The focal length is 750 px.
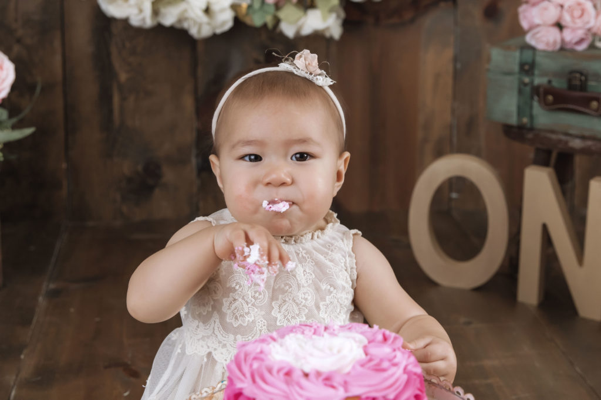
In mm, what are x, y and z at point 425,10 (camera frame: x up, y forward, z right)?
(698, 2744, 460)

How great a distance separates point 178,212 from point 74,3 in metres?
0.83

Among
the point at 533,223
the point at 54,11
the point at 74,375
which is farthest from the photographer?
the point at 54,11

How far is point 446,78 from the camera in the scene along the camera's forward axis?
2.83 m

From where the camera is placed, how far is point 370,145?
114 inches

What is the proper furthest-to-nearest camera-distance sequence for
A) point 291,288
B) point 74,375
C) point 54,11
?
point 54,11
point 74,375
point 291,288

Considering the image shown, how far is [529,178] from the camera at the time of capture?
7.00ft

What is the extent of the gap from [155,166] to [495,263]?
129 centimetres

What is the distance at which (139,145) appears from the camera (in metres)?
2.74

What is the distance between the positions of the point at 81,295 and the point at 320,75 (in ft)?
4.04

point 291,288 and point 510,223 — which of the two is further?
point 510,223

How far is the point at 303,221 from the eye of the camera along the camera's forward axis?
46.1 inches

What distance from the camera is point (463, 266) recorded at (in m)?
2.25

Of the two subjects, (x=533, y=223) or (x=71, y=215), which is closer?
(x=533, y=223)

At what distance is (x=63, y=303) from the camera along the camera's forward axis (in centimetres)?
210

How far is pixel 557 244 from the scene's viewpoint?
209 centimetres

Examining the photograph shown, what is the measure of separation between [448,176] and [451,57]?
2.37 feet

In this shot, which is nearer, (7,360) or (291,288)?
(291,288)

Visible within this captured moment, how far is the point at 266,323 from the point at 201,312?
0.12 metres

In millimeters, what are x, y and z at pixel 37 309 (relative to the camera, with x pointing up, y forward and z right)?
(-301, 2055, -722)

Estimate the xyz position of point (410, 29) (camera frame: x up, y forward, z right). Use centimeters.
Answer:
(63, 277, 41)

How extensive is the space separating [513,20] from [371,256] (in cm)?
175

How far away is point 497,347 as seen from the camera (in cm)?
188
